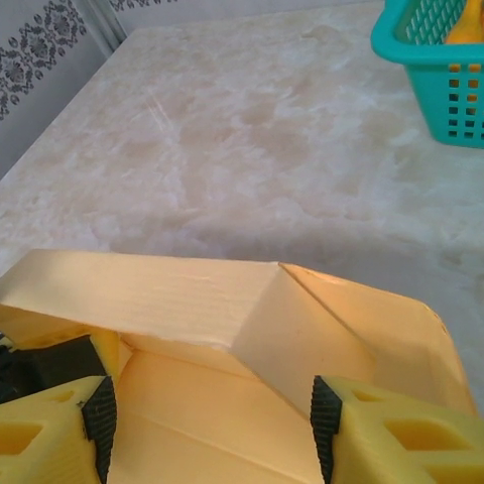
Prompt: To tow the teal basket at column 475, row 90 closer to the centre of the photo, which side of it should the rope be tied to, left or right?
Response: Left.

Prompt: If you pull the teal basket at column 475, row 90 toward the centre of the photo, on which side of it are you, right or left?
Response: Left.

